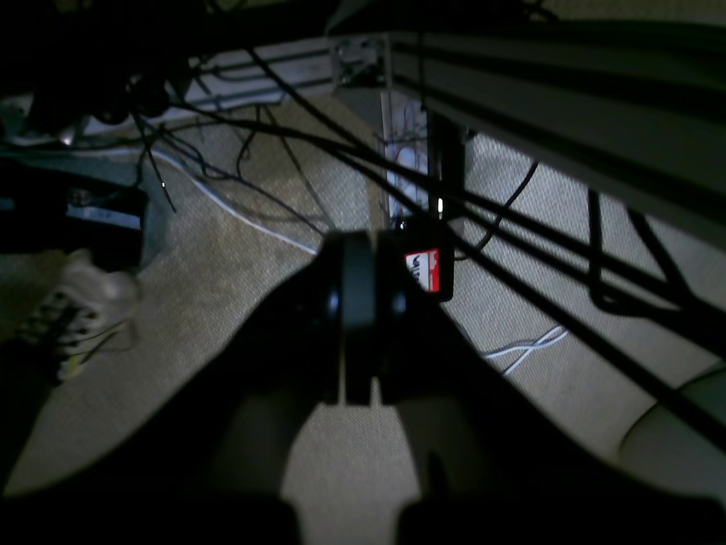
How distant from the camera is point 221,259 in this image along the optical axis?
533 millimetres

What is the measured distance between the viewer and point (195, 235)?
1.686ft

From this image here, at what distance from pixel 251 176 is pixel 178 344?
269mm

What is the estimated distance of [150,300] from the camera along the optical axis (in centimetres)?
54.3

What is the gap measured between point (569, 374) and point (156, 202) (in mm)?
784

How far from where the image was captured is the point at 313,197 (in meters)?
0.514

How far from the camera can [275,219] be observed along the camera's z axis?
0.520m

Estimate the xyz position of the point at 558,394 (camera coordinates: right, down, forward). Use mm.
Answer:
(398, 249, 841)

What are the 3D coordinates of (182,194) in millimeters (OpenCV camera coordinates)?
(-216, -94, 488)

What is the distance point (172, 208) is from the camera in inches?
19.38

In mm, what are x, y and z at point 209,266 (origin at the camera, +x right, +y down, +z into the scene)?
(-202, -9, 535)

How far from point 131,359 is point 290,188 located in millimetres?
344

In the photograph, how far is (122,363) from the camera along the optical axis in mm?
584

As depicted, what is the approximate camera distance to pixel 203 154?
470 millimetres

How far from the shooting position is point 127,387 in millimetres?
606

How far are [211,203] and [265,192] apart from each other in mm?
67
